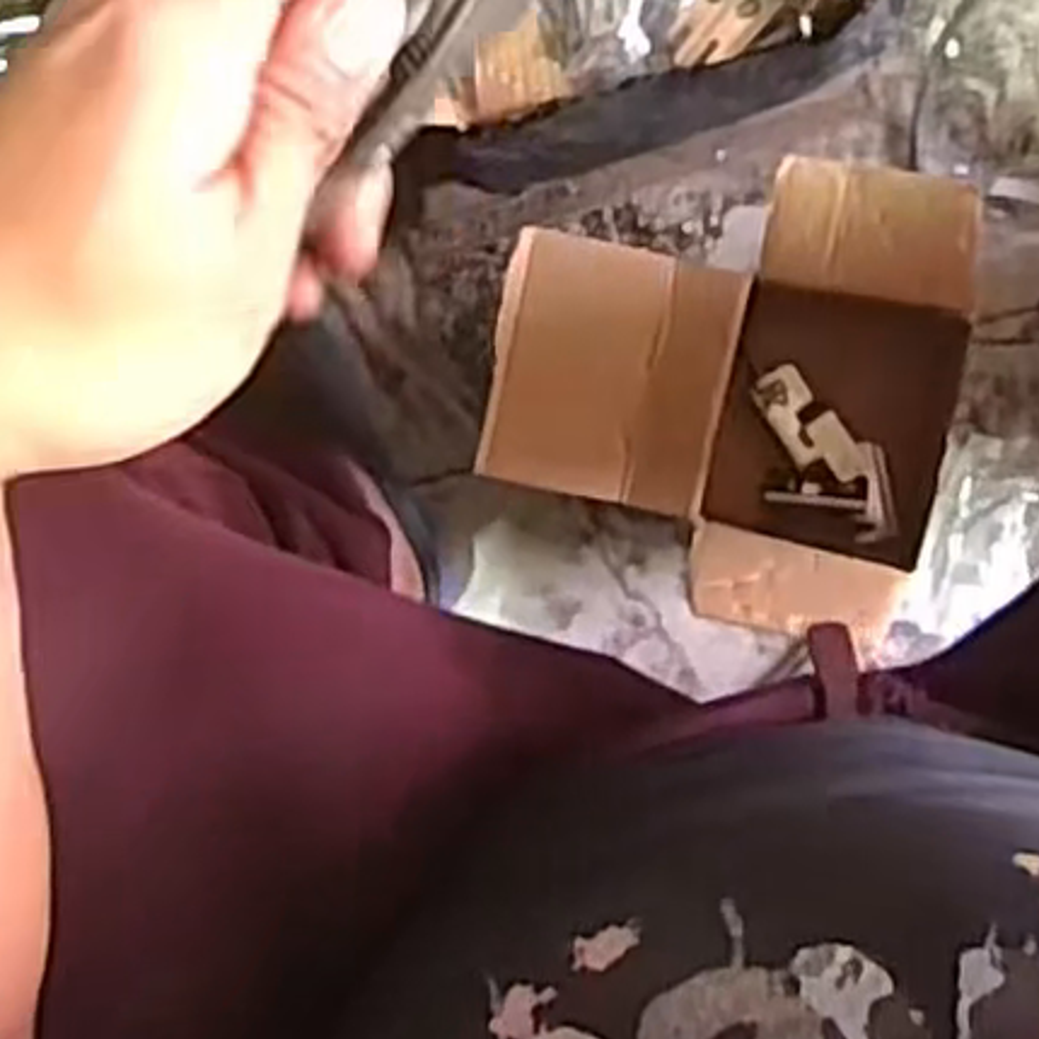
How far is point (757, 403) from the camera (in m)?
0.827
